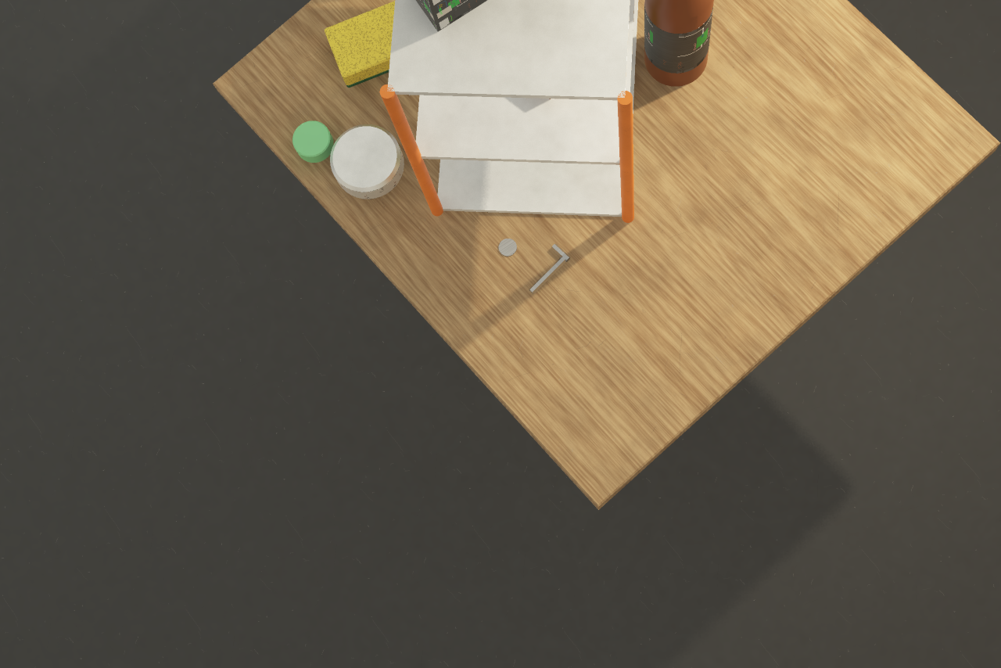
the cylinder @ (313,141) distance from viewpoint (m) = 1.82
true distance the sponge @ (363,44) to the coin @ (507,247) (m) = 0.30
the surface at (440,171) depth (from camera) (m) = 1.81
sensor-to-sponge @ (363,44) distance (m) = 1.83
